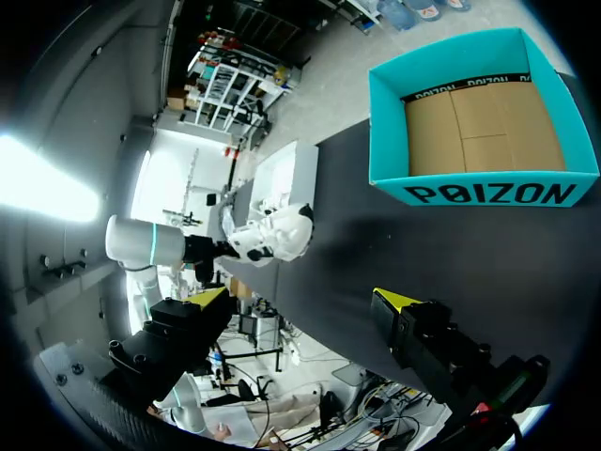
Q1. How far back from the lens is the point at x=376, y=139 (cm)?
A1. ~32.3 centimetres

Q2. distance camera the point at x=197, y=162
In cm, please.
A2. ~443.0 centimetres

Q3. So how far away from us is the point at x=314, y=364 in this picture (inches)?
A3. ~61.6 inches

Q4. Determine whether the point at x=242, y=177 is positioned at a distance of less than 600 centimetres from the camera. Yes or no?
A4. yes

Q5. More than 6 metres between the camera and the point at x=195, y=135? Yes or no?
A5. no

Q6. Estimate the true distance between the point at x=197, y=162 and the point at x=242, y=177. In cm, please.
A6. ~139.6 centimetres

